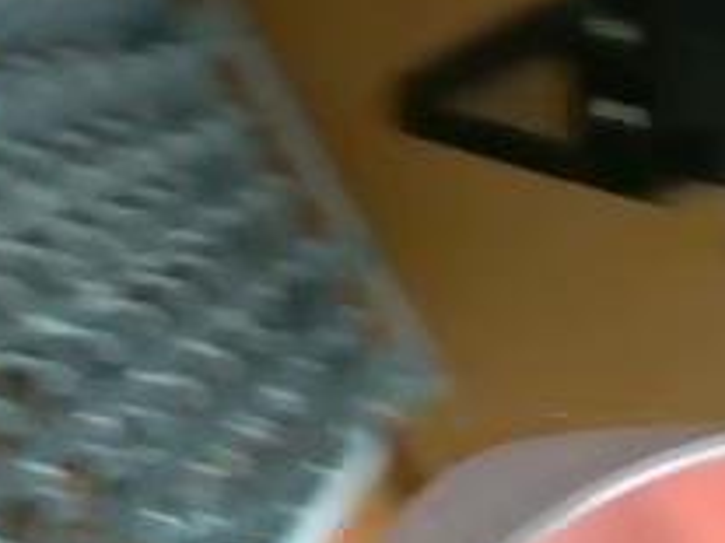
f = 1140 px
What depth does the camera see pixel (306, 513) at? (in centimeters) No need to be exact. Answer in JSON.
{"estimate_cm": 74}
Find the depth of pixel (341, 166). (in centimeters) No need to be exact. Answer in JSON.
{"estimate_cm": 90}
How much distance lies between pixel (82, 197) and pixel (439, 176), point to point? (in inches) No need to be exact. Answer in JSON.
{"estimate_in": 12}
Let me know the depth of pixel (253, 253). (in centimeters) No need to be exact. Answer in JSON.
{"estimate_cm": 84}
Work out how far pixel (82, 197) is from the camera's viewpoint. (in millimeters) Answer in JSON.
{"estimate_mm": 705}
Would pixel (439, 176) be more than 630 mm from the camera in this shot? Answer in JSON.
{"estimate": true}
